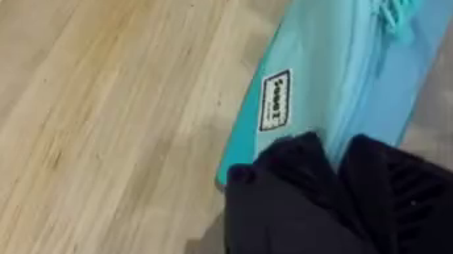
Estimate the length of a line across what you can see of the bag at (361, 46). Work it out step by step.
Real size ≈ 8.5 cm
Opposite edges: (283, 13), (426, 74)
Size in pixels = sqrt((426 - 283)^2 + (74 - 13)^2) = 155 px
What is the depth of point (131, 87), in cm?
28.8
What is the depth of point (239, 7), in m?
0.332
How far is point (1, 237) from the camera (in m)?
0.234
